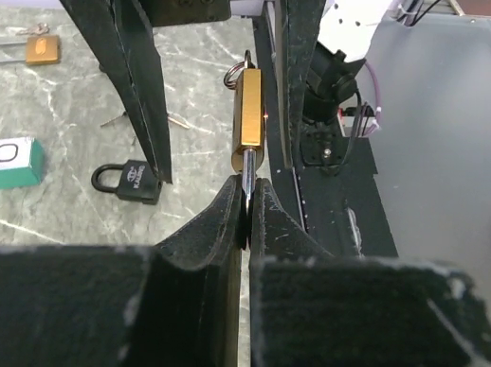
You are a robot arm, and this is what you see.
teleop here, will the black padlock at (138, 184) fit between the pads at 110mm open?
Yes
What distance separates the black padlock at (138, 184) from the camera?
That's 18.2in.
